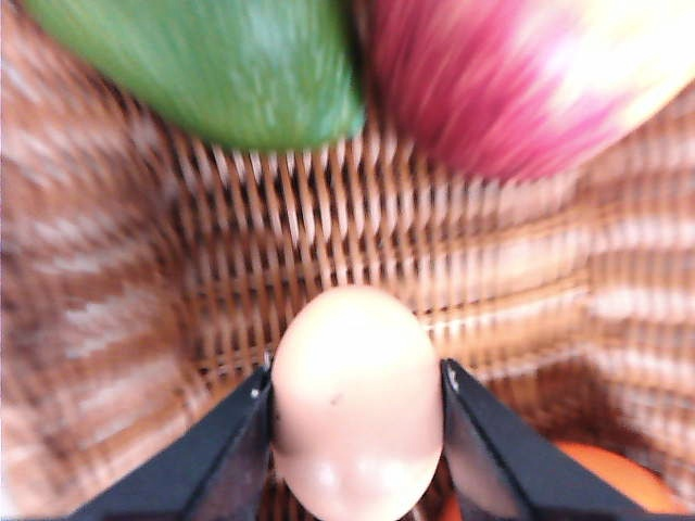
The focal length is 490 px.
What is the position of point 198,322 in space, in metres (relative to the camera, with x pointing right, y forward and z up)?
(-0.051, 0.156, -0.020)

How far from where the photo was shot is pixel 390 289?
159 mm

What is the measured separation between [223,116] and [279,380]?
59 mm

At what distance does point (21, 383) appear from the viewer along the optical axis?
10.5 centimetres

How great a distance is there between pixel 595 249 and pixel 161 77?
0.437 feet

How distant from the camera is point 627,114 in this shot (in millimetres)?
96

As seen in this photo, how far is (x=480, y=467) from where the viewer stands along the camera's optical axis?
88mm

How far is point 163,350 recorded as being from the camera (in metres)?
0.143

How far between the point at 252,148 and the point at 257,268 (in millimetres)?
46

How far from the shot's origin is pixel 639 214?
0.473ft

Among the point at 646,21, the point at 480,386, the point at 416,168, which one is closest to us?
the point at 646,21

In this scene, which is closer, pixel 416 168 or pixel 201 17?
pixel 201 17

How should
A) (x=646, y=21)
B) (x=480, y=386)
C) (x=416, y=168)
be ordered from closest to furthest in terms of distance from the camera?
(x=646, y=21)
(x=480, y=386)
(x=416, y=168)

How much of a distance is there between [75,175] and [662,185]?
15.4 cm

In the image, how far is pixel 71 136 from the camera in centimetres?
12.3

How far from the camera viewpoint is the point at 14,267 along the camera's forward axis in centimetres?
10.6

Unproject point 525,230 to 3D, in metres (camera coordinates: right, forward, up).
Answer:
(0.053, 0.160, 0.009)

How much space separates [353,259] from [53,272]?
0.264 feet

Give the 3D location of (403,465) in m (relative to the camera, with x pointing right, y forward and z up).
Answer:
(0.009, 0.104, -0.043)

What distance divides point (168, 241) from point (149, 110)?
0.127 feet

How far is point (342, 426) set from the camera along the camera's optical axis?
0.102 metres

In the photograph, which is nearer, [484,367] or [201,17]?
[201,17]
